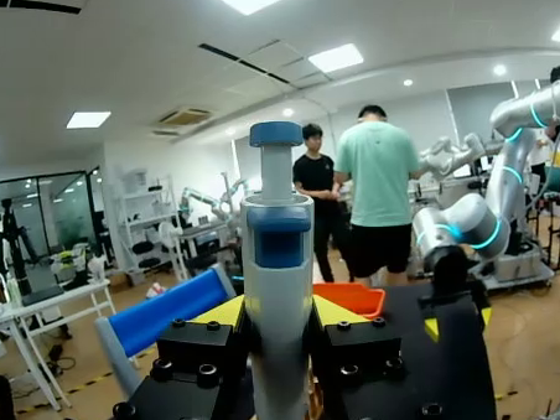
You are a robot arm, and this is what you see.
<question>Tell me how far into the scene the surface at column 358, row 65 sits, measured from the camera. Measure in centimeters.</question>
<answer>316.5 centimeters</answer>
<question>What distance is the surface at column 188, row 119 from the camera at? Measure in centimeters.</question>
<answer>420.7 centimeters</answer>
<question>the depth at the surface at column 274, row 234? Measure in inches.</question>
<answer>3.1 inches</answer>
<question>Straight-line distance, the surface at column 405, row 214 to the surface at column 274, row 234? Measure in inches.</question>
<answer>61.6 inches</answer>
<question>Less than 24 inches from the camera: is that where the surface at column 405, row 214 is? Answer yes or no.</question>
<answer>no</answer>
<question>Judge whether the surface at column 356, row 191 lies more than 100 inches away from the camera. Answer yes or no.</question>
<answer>no</answer>
